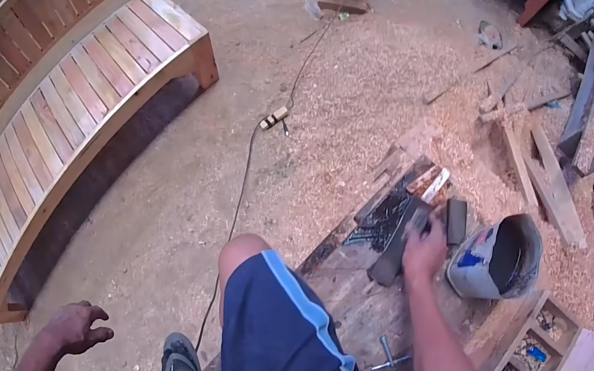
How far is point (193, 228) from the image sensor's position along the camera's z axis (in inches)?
55.79

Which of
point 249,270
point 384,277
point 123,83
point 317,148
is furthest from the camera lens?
point 317,148

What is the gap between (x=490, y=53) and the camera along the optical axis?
140.2 centimetres

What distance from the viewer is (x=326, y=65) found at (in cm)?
151.4

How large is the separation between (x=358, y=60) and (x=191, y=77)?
2.917 ft

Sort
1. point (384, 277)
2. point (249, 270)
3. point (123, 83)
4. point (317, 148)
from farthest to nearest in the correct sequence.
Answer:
point (317, 148) > point (123, 83) > point (384, 277) > point (249, 270)

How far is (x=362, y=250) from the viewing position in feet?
2.127

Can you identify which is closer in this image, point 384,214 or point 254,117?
point 384,214

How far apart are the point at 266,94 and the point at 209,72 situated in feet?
1.067

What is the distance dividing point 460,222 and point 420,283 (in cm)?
23.4

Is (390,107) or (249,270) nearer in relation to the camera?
(249,270)

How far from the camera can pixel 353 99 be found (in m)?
1.356

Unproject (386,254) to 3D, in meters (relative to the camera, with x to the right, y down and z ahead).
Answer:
(0.182, 0.142, 0.632)

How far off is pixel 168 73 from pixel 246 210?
0.710 m

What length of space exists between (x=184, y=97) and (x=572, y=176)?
5.872 ft

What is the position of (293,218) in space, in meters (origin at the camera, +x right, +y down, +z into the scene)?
(-0.014, 0.143, 1.396)

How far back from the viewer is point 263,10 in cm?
170.7

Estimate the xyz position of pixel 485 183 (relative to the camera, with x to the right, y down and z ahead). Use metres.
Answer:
(0.478, -0.009, 0.721)

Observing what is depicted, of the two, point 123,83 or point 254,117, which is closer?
point 123,83

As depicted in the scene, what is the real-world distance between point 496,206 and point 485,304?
0.258 meters

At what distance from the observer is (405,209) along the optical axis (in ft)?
2.191

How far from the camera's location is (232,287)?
1.805 ft

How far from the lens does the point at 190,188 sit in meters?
1.474
